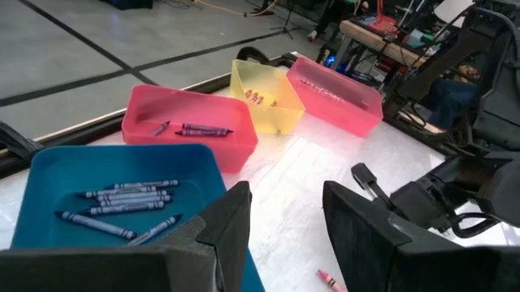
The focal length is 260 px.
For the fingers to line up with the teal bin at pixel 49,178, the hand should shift 24 cm to the left.
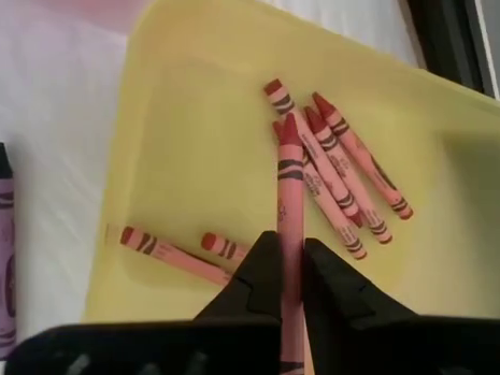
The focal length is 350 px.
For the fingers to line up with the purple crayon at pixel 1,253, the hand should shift 11 cm to the left.
